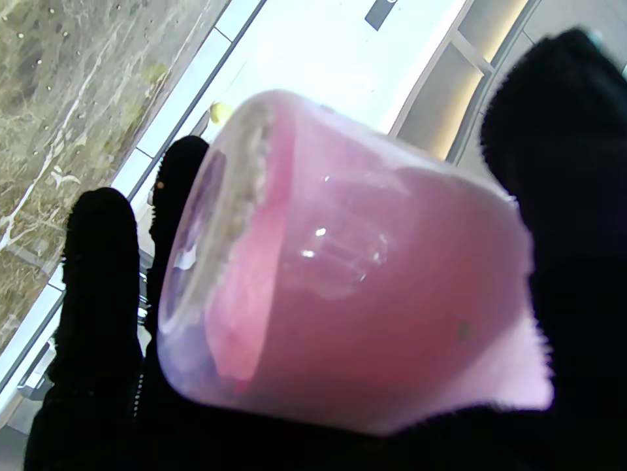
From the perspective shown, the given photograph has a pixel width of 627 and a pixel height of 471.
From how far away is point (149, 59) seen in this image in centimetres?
34.6

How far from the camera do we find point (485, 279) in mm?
81

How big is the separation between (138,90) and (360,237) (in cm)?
38.4

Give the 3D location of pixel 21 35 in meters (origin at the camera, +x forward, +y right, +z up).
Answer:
(0.167, -0.152, 0.104)

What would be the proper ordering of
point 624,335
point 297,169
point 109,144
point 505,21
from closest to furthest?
point 624,335
point 297,169
point 109,144
point 505,21

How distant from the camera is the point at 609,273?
53mm

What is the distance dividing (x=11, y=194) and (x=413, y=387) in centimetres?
29.6

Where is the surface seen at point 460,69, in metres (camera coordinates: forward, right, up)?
(0.755, 0.292, 0.336)

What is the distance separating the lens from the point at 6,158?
0.691ft

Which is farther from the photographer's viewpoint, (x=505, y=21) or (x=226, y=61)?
(x=505, y=21)

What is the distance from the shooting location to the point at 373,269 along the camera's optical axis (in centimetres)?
7.4

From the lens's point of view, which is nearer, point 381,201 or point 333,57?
point 381,201

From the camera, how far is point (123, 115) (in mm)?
361

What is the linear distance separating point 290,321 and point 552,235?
0.045 meters

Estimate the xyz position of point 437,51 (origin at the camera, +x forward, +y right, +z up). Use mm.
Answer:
(723, 239, 358)

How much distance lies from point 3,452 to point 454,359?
64.4cm

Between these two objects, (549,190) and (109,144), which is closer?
(549,190)

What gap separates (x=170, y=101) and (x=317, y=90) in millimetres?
259

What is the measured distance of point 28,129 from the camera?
216 millimetres

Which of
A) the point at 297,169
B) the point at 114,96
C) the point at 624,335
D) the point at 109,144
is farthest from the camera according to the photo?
the point at 109,144

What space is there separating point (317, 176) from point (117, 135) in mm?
390

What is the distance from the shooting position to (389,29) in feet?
2.232

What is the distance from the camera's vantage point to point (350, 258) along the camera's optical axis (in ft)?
0.238
